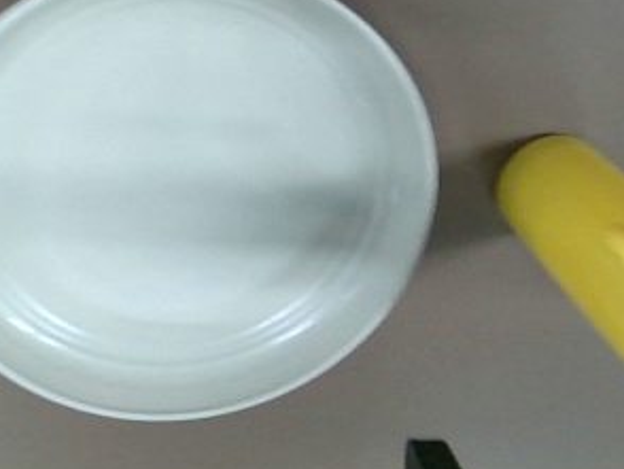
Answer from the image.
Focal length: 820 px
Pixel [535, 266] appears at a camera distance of 39.8 cm.
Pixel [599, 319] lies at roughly 30.6 cm from the camera.
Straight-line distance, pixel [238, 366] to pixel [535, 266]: 14.6 cm.
